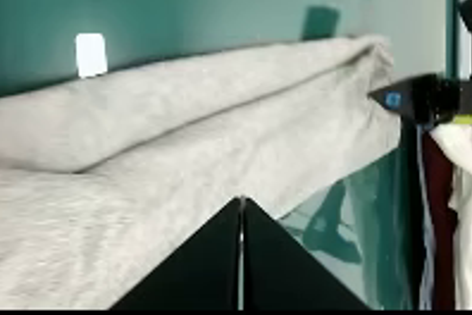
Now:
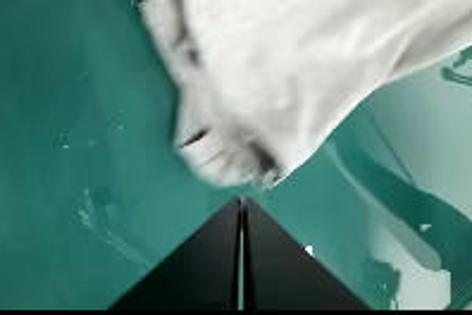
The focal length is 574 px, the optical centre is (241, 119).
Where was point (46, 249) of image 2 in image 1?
out of view
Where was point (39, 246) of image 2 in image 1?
out of view
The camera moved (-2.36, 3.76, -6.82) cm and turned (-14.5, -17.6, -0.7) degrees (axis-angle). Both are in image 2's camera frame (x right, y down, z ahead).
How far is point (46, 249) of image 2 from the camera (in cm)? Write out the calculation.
Match in image 1: out of view, so can't triangulate
Depth by eye ≈ 32.4 cm
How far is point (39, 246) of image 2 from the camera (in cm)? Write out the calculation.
Match in image 1: out of view, so can't triangulate
Depth by eye ≈ 32.1 cm
